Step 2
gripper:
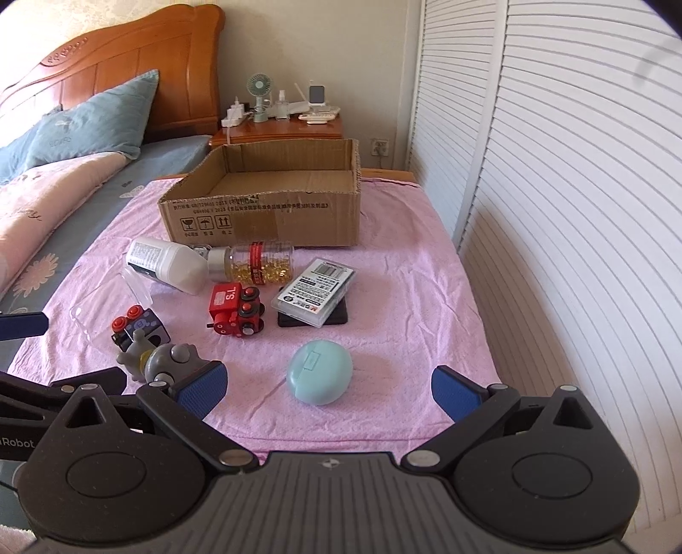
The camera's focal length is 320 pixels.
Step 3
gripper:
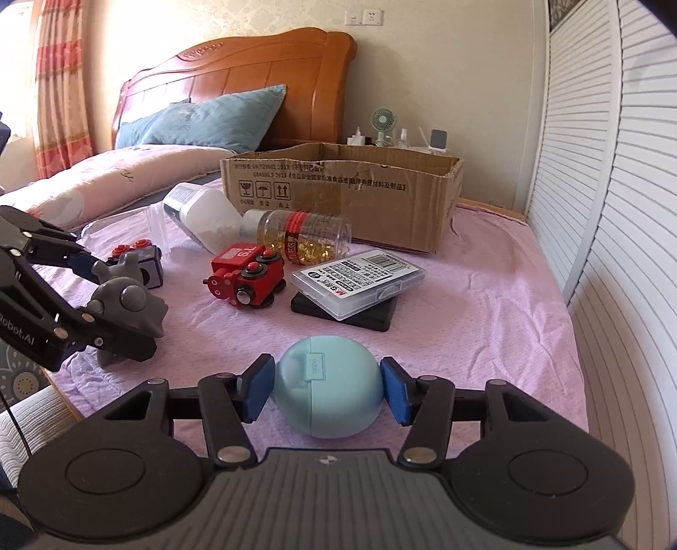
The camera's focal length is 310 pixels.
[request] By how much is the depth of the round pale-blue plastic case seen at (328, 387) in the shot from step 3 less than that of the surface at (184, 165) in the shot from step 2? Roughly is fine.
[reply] 77 centimeters
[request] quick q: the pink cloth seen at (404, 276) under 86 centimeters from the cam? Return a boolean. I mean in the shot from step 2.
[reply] true
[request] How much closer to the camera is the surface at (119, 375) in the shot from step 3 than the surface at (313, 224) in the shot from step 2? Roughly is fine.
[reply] 22 centimeters
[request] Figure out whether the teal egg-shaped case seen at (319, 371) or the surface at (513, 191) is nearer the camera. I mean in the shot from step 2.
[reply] the teal egg-shaped case seen at (319, 371)
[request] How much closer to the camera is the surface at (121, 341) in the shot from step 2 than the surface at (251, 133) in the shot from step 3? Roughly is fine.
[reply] 85 centimeters
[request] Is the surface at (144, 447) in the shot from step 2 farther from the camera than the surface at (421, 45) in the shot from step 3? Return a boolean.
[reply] false
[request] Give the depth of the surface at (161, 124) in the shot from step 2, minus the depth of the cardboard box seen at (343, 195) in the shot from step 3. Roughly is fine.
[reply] 78 centimeters
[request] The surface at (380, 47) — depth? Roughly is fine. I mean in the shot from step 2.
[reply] 107 centimeters
